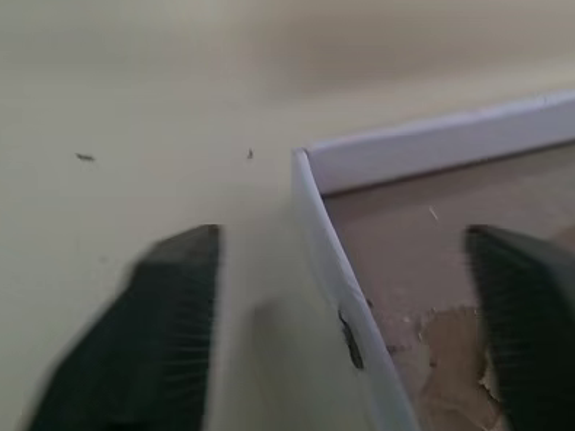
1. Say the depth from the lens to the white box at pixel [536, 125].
Approximately 0.138 m
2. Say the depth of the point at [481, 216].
Approximately 0.135 m
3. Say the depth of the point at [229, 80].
Approximately 0.146 m
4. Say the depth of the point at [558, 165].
Approximately 0.147 m
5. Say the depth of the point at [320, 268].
Approximately 0.117 m
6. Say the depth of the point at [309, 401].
Approximately 0.106 m
